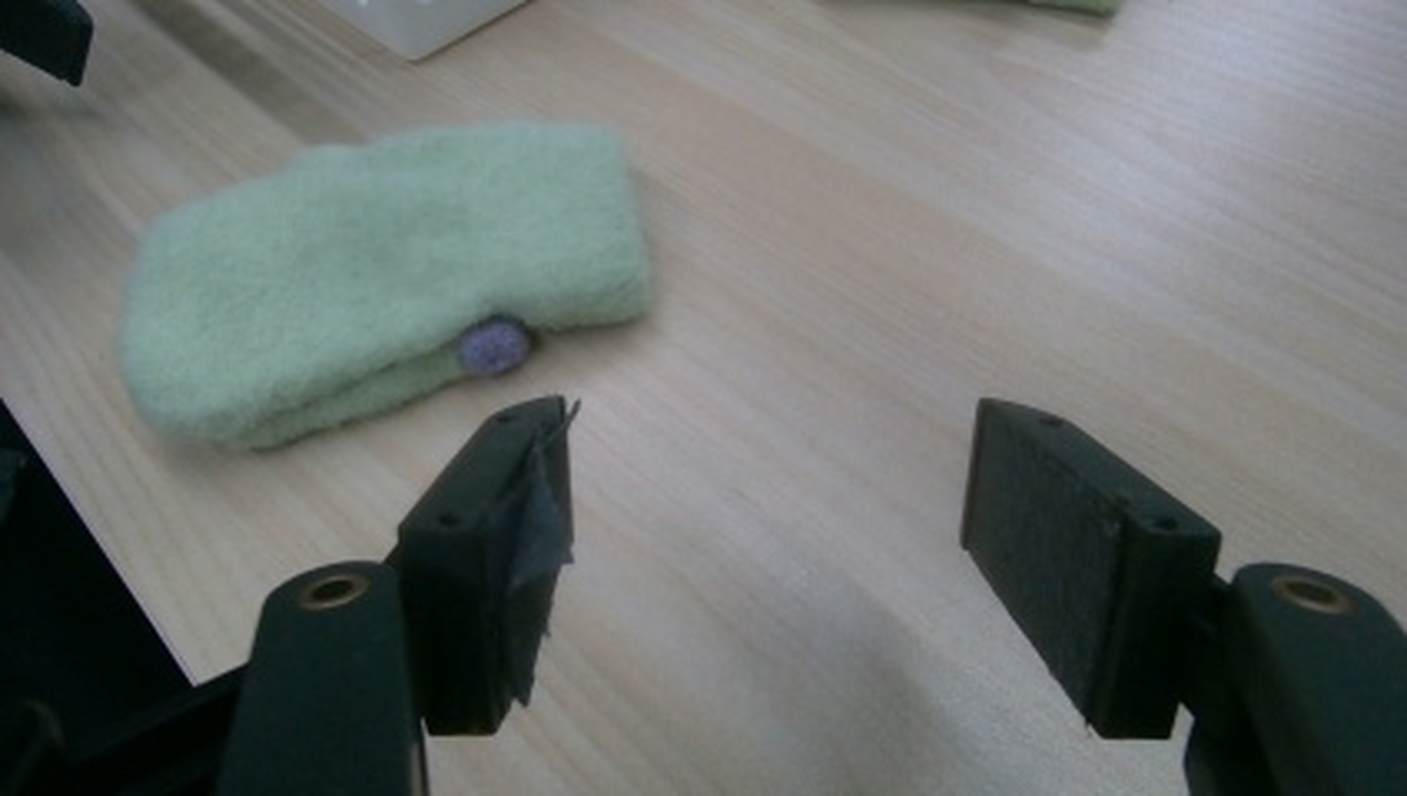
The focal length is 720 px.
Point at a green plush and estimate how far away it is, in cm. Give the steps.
Location: (320, 276)
Edges: (120, 353), (632, 188)
Size in pixels = sqrt((632 - 120)**2 + (353 - 188)**2) = 538 px
Real size ~ 11.6 cm
Depth = focal length * real size / size in pixels = 720 * 11.6 / 538 = 15.5 cm
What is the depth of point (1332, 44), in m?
0.218
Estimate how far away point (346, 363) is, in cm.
14.8
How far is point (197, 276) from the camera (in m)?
0.154
